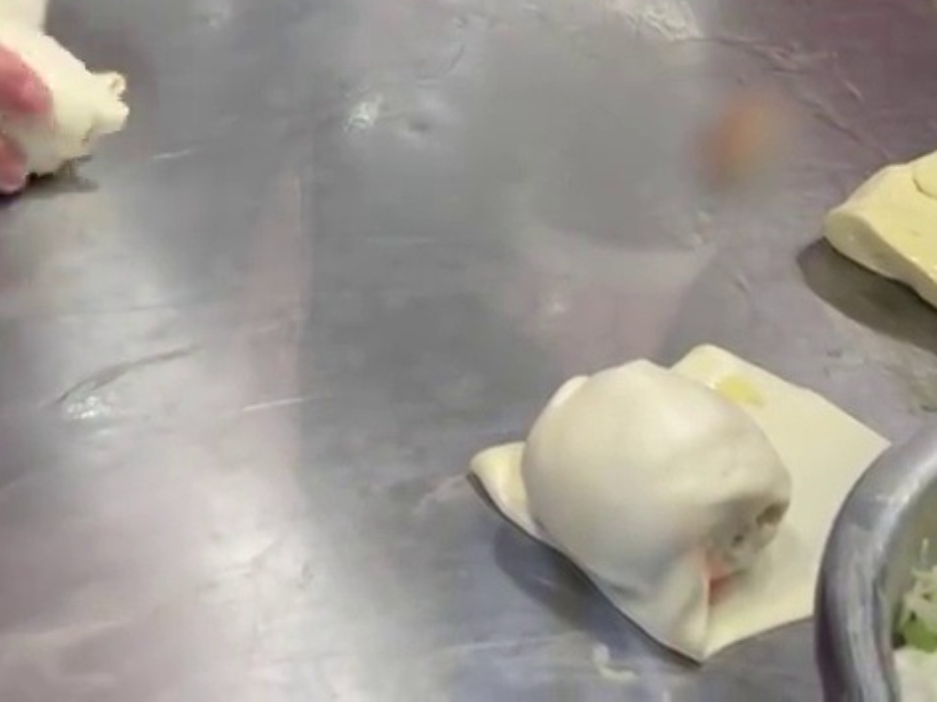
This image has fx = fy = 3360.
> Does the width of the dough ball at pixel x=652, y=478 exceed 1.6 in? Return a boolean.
true
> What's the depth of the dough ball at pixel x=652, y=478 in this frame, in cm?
122.1
